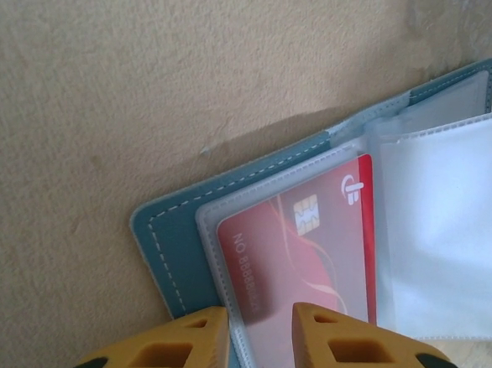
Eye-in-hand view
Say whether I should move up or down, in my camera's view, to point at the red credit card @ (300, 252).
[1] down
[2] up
2
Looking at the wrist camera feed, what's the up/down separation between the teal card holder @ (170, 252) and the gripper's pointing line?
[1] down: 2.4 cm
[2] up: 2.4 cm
2
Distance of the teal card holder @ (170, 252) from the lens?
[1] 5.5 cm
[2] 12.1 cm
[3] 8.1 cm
3
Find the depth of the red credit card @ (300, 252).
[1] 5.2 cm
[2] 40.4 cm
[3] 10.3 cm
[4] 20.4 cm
3
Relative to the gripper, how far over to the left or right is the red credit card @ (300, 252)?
right: 1.3 cm
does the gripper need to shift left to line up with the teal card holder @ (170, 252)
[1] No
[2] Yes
2
